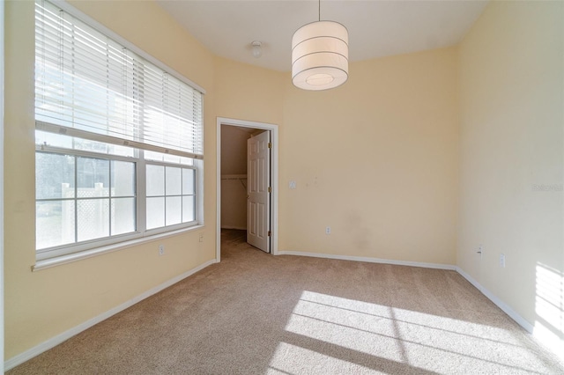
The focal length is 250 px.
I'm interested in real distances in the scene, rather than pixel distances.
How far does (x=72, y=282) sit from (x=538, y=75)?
3.86 metres

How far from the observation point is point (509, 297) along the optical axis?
2.22 metres

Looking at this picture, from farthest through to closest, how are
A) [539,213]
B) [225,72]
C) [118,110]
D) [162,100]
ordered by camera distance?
[225,72], [162,100], [118,110], [539,213]

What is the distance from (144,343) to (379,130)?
3.69 meters

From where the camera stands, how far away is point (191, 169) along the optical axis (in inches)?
131

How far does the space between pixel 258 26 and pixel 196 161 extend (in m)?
1.86

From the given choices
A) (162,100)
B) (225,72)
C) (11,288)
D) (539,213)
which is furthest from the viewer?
(225,72)

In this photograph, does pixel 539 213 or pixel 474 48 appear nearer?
pixel 539 213

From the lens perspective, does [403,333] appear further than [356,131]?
No

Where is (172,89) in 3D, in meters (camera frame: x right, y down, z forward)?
(-1.28, -1.15, 2.91)

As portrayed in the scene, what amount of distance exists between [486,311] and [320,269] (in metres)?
1.76

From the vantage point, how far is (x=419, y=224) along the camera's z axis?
3582 millimetres

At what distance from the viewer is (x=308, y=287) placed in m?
2.83

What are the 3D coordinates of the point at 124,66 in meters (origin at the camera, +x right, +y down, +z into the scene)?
(-1.46, -1.13, 2.32)

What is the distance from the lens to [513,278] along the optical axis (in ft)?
7.18

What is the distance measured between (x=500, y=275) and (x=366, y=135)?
91.1 inches

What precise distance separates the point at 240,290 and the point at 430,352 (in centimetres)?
179

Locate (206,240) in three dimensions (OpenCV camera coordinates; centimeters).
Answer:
(-106, 75, 351)

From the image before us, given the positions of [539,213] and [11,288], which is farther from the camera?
[539,213]

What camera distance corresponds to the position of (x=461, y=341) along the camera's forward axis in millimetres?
1816

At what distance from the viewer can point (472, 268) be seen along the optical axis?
2951 millimetres

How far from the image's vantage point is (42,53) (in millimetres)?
1709

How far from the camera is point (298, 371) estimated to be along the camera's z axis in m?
1.52
